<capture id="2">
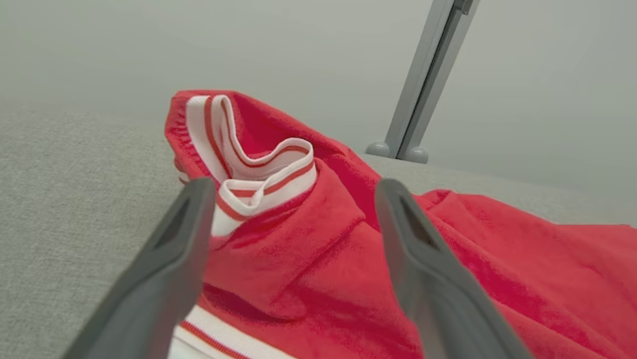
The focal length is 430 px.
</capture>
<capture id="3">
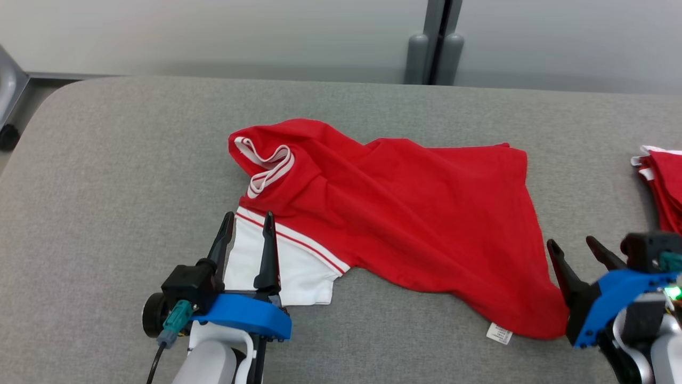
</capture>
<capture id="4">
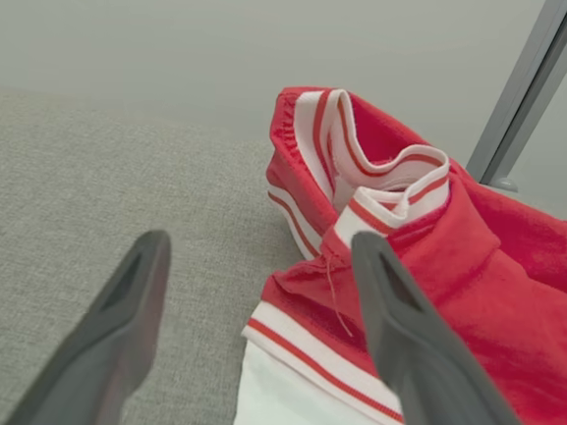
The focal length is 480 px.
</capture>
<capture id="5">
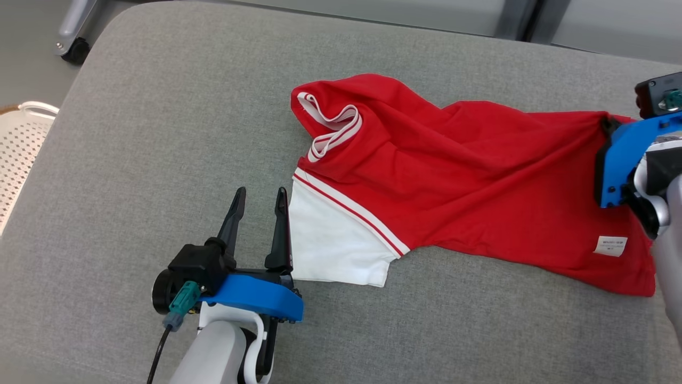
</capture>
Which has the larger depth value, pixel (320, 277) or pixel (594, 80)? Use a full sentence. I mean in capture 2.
Of pixel (320, 277) and pixel (594, 80), the more remote from the camera is pixel (594, 80).

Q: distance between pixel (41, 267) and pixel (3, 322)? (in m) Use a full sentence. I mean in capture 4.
Taking depth into account, pixel (41, 267) and pixel (3, 322) are 0.033 m apart.

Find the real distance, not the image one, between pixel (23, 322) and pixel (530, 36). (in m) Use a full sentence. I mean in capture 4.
The actual distance between pixel (23, 322) and pixel (530, 36) is close to 0.614 m.

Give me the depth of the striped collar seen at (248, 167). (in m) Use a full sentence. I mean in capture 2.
The camera sees the striped collar seen at (248, 167) at a depth of 0.209 m.

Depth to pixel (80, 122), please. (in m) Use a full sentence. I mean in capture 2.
The estimated depth of pixel (80, 122) from the camera is 0.357 m.

